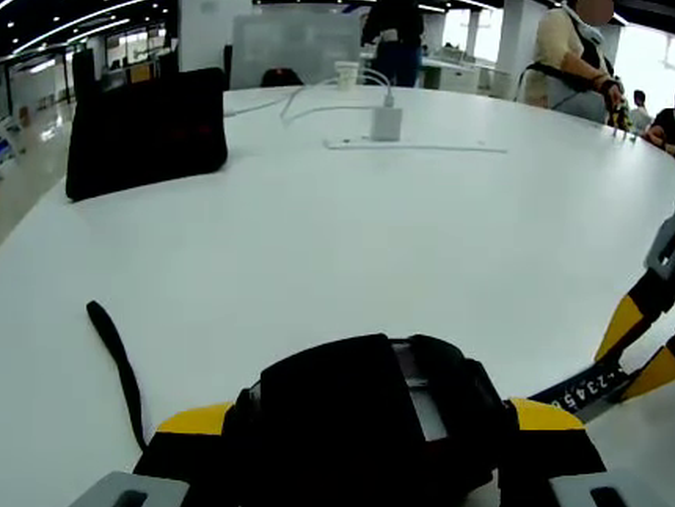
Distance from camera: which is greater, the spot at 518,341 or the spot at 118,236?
the spot at 118,236
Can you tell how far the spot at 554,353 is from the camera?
0.176 m
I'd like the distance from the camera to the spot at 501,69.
4.601 m
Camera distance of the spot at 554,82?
1.115 m
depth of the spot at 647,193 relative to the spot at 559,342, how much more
0.255 m
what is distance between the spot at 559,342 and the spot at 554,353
0.012 m
